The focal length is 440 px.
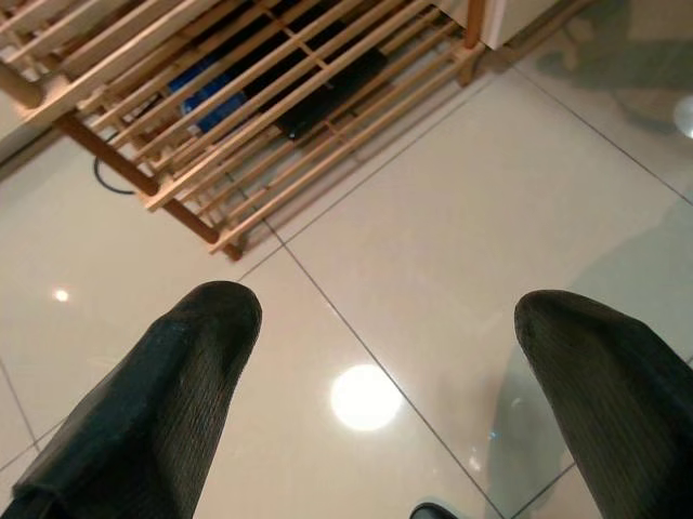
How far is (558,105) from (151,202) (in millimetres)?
712

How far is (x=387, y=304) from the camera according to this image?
72.3 cm

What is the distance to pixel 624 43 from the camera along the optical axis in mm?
840

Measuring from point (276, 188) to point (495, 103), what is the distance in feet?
1.414

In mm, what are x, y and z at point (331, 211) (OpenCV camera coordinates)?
(-34, -86, 787)

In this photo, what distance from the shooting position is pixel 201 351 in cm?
7.1

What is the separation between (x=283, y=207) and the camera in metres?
0.802

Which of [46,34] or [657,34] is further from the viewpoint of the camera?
[657,34]

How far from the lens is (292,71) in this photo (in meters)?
0.544

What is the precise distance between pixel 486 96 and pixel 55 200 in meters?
0.866

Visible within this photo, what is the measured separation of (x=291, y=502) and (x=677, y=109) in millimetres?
929

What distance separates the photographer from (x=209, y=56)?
0.566 m

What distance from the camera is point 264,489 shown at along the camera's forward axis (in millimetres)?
658

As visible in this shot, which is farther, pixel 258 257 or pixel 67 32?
pixel 258 257

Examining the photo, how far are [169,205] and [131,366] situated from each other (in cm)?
56.8

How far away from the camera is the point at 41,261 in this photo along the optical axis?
2.787ft

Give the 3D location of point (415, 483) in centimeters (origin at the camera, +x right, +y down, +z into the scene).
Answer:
(9.2, 32.4, 63.5)

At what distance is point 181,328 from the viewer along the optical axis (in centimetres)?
7.1

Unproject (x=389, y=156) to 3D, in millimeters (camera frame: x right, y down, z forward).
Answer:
(69, -188, 802)

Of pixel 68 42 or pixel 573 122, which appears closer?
pixel 68 42

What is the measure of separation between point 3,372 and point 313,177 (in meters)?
0.660
